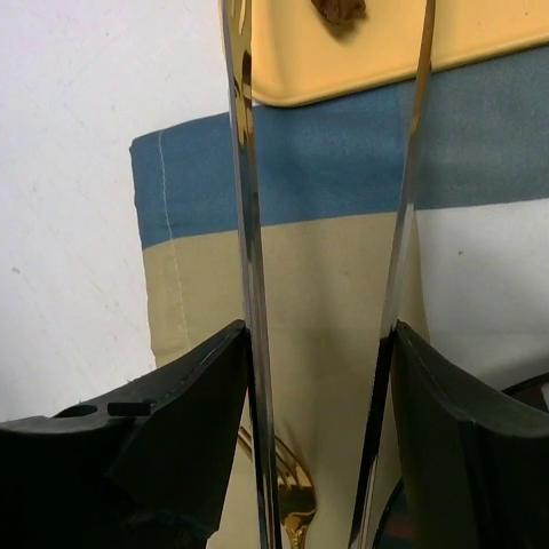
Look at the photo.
For lining up with the gold fork seen at 296,492, which lateral direction is correct for the gripper?
left
in the picture, is the pale yellow tray seen at 307,62 down or up relative to the gold fork seen at 296,492?
up
Will moving the gripper forward by 0.05 m undershoot the pale yellow tray seen at 307,62 at the fingertips? Write 1 for yes and 0 for no.
1
